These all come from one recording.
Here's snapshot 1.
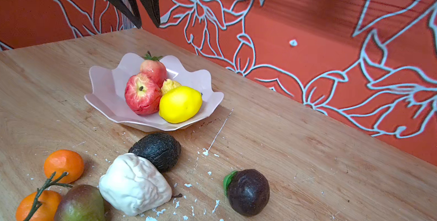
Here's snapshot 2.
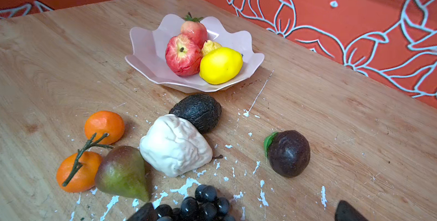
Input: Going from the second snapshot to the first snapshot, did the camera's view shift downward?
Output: No
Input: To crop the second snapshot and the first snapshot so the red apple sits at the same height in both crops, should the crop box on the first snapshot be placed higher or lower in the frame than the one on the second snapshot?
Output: Lower
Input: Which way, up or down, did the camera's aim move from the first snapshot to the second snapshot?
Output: Down
